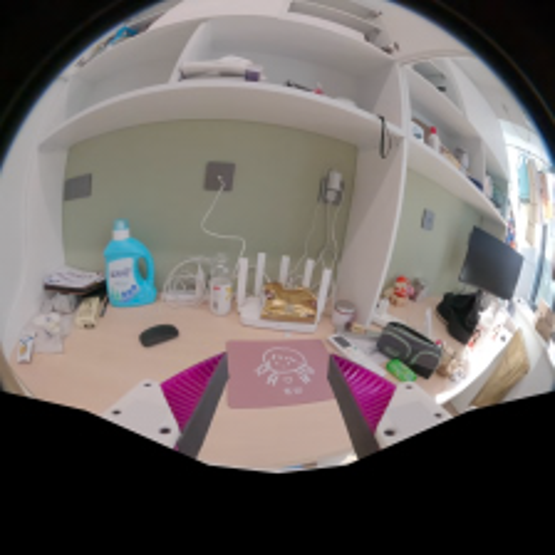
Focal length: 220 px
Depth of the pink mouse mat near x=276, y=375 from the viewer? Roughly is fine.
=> I'd estimate 45 cm.
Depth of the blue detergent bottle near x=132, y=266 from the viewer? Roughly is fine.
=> I'd estimate 55 cm.
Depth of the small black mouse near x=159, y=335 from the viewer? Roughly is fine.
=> I'd estimate 47 cm.
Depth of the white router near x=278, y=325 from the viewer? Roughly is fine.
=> I'd estimate 60 cm.
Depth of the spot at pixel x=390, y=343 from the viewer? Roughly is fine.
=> I'd estimate 51 cm.
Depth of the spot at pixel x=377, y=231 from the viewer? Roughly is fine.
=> I'd estimate 58 cm.
